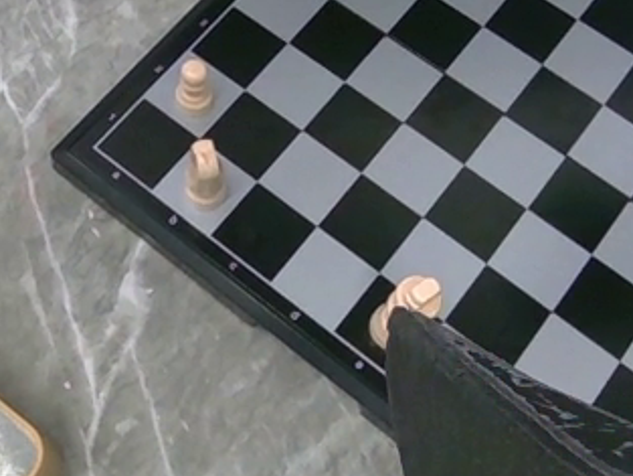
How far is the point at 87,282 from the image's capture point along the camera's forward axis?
362 millimetres

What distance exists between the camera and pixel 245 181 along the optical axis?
1.218 ft

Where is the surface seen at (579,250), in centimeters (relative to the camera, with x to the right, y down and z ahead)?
(10.6, 0.5, 38.4)

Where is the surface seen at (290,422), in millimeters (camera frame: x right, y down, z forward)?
(-12, 74, 356)

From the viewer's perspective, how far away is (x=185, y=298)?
14.43 inches

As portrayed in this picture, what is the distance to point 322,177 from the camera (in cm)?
37.8

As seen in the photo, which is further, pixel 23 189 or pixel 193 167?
pixel 23 189

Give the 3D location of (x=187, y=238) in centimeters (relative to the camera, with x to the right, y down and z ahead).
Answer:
(-5.4, 0.0, 36.0)

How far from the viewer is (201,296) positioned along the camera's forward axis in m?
0.368

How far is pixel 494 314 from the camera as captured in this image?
1.207ft

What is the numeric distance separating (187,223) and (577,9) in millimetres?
210

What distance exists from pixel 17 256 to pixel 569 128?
0.246 meters

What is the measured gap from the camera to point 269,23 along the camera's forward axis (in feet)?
1.314

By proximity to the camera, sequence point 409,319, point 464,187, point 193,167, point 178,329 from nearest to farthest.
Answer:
point 409,319
point 193,167
point 178,329
point 464,187

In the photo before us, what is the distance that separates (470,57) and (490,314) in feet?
0.392

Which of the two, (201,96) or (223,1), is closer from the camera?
(201,96)

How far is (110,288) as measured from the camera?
14.29 inches

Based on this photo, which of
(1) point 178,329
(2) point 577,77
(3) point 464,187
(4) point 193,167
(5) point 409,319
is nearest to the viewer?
(5) point 409,319

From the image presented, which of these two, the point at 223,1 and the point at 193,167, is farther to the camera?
the point at 223,1

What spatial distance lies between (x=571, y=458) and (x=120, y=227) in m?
0.305

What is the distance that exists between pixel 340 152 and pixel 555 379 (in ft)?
0.410

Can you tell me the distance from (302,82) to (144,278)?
112 millimetres

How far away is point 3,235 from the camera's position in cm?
36.3
